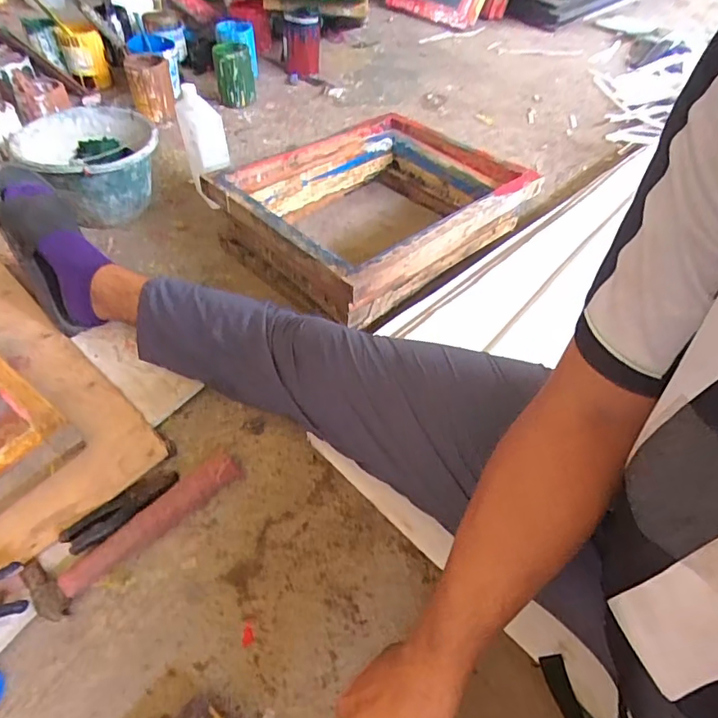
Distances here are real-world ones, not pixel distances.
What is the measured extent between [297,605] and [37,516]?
341 mm

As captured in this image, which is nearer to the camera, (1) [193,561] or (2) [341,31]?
(1) [193,561]

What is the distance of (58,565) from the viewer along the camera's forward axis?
1.917ft

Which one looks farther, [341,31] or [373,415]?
[341,31]

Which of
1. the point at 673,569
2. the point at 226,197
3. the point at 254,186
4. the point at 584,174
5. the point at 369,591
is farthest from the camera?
the point at 584,174

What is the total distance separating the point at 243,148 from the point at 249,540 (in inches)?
36.28

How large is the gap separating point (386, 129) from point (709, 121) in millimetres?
869

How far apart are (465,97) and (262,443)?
3.718 feet

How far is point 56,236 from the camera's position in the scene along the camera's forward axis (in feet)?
2.555

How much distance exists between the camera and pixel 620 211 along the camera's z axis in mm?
976

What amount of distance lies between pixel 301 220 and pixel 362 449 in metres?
0.601

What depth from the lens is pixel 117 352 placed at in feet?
2.598

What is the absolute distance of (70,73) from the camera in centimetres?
126.1

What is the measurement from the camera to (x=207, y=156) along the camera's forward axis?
98.1cm

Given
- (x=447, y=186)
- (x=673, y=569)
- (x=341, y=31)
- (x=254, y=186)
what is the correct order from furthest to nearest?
(x=341, y=31)
(x=447, y=186)
(x=254, y=186)
(x=673, y=569)

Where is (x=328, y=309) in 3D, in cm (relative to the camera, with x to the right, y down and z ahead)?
(-5.2, -8.4, 84.4)

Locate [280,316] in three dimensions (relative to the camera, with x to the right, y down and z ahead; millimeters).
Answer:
(-104, -56, 662)

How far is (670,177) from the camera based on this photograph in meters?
0.271

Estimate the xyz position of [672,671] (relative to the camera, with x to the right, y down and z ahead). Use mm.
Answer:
(212, 212, 338)

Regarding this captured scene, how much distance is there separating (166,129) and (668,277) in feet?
4.064

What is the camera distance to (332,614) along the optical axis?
58.6 centimetres

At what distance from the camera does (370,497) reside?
62.8cm
